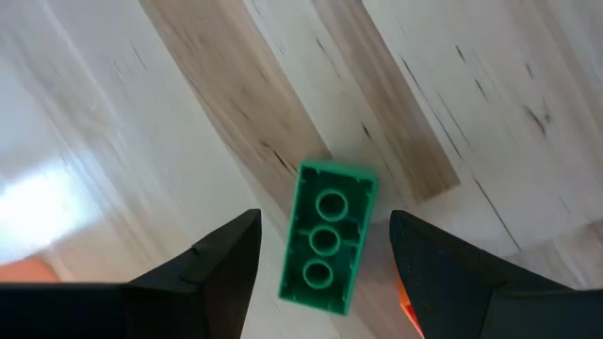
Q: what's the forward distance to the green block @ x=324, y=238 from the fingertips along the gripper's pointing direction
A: Approximately 0.6in.
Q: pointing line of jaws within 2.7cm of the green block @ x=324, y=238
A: yes
